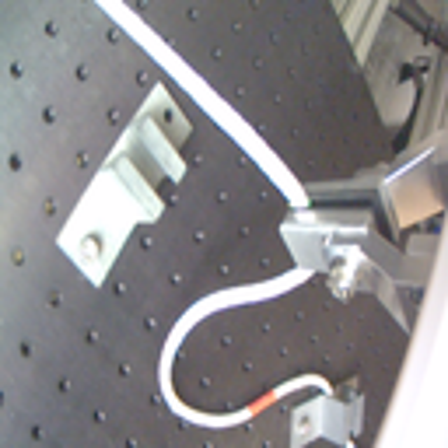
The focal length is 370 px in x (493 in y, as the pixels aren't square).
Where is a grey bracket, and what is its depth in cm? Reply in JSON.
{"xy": [124, 194], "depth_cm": 17.8}
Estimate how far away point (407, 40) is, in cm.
66.5
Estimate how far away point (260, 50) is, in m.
0.253
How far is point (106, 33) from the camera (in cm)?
18.7
